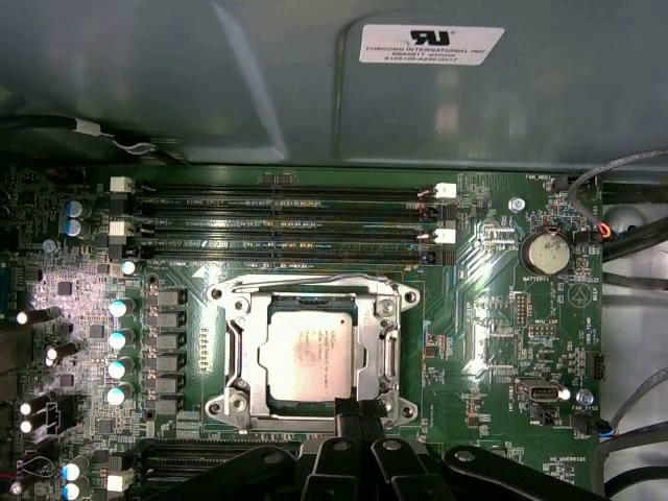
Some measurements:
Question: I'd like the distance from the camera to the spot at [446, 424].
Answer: 201 mm

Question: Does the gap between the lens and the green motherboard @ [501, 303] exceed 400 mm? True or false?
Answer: False

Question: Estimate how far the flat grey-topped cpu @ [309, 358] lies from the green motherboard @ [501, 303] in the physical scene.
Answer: 98 mm

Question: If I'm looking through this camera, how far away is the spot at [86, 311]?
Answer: 200 mm

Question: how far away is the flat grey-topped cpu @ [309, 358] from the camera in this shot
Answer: 193 mm

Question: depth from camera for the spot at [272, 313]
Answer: 196 mm

